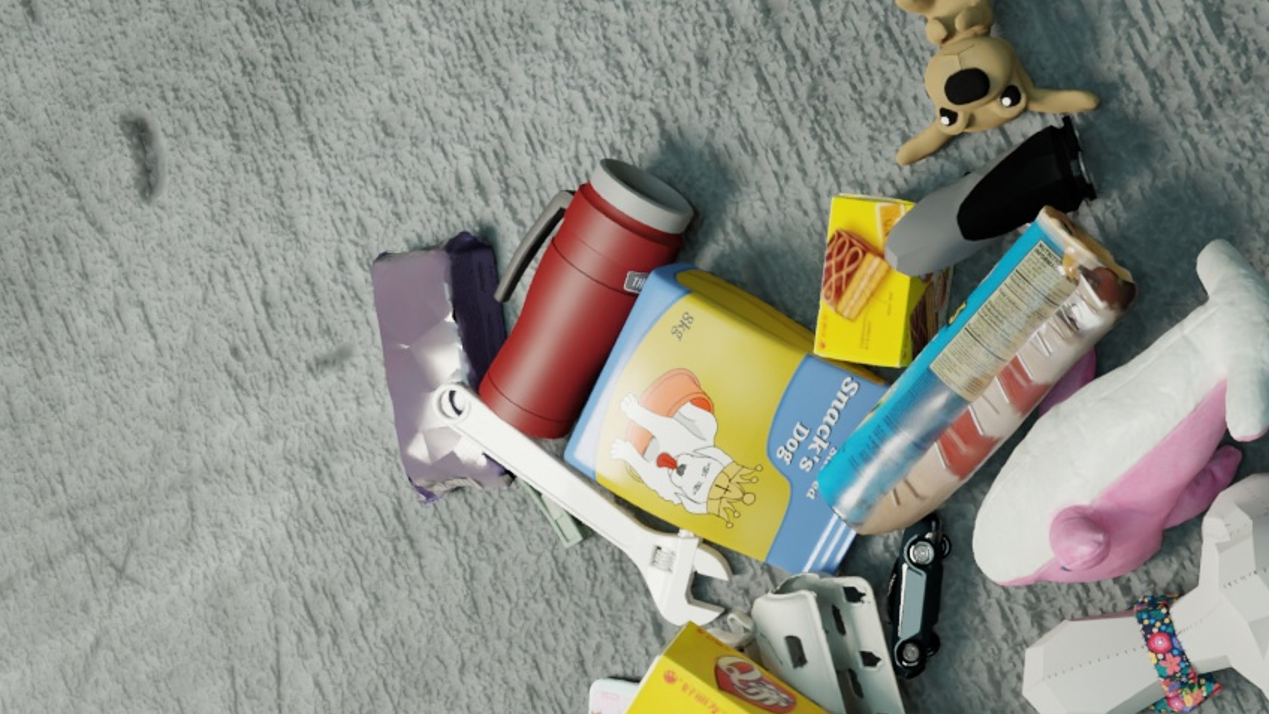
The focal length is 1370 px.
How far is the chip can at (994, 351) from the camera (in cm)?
85.7
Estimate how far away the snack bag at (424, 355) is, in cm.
108.2
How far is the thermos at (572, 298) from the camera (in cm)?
101.0
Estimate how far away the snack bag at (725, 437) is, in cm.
95.6
